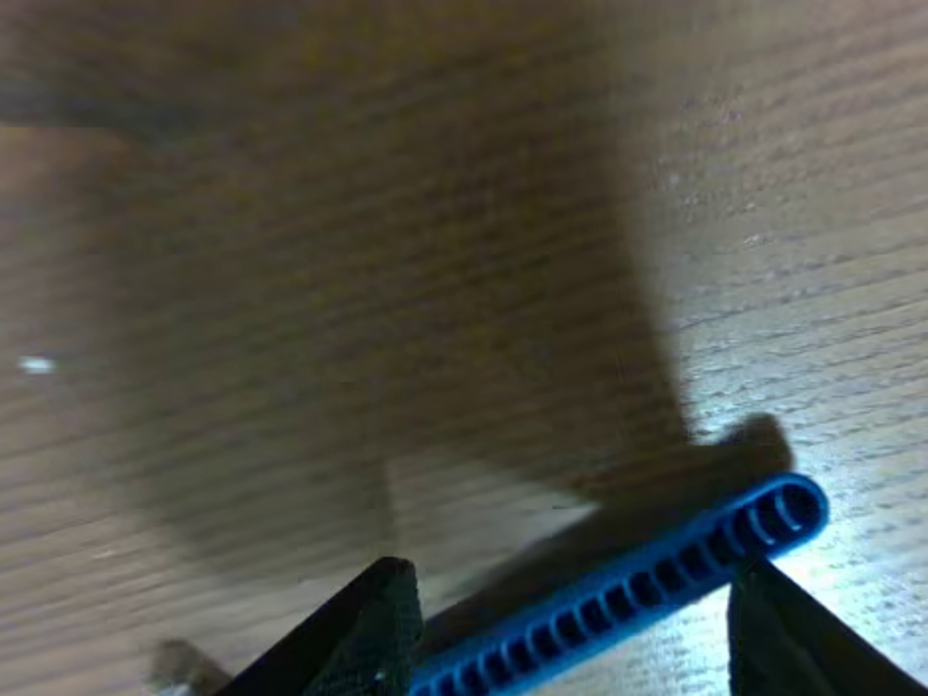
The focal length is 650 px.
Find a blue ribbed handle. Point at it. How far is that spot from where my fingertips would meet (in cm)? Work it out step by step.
Where the fingertips would meet: at (551, 588), depth ≈ 9.5 cm
Blue ribbed handle: at (674, 569), depth ≈ 10.2 cm
Forward = object depth - fingertip depth = 10.2 - 9.5 = 0.7 cm
Right of the fingertips ≈ 1.9 cm
Down from the fingertips ≈ -0.1 cm
Total distance = √(forward² + right² + down²) = √(0.7² + 1.9² + (-0.1)²) = 2.0 cm
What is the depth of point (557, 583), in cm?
10.8
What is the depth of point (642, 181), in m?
0.09
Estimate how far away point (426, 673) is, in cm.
10.6
